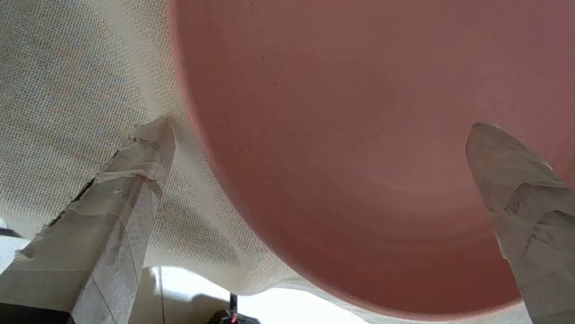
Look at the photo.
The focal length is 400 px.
Prompt: At what distance from the camera does the spot at pixel x=547, y=44 appear?
Response: It's roughly 169 millimetres from the lens.

Prompt: Please tell me the depth of the spot at pixel x=311, y=208 as seen from the camera.
Response: The depth is 137 millimetres.

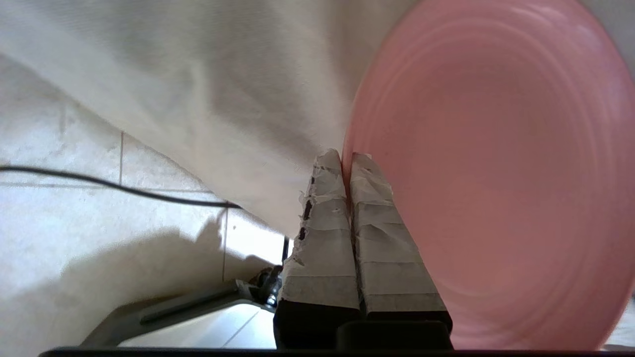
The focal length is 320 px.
Prompt: At what distance from the camera does the spot at pixel x=189, y=256 appear?
Response: It's roughly 610 millimetres from the lens.

Prompt: Please tell me the depth of the spot at pixel x=103, y=184 as seen from the camera.
Response: The depth is 545 millimetres.

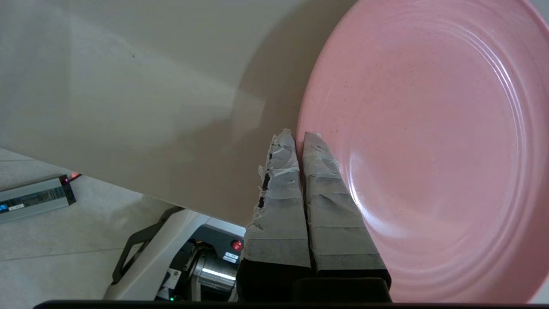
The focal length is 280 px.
Prompt: At what distance from the camera does the spot at pixel x=87, y=287 appear?
Response: It's roughly 987 millimetres from the lens.

Prompt: Please tell me the depth of the spot at pixel x=129, y=83 as seen from the camera.
Response: The depth is 136 millimetres.

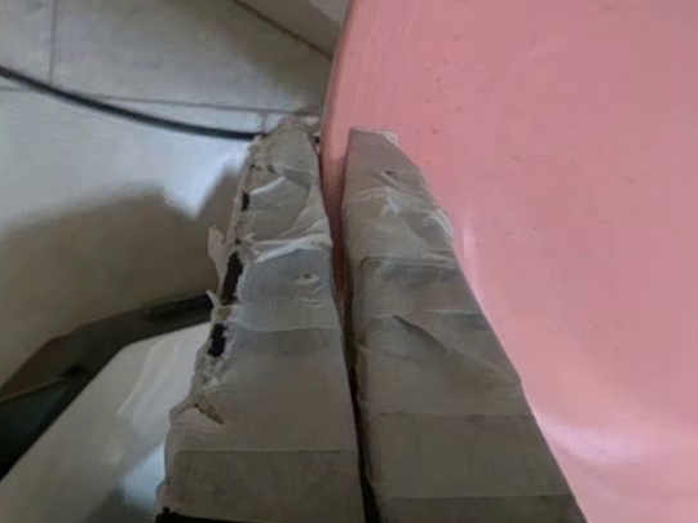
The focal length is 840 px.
Prompt: At what distance from the camera does the spot at pixel x=630, y=287 appear?
Response: It's roughly 186 millimetres from the lens.

Prompt: Please tell me the depth of the spot at pixel x=425, y=62 as seen from the camera.
Response: The depth is 153 millimetres.

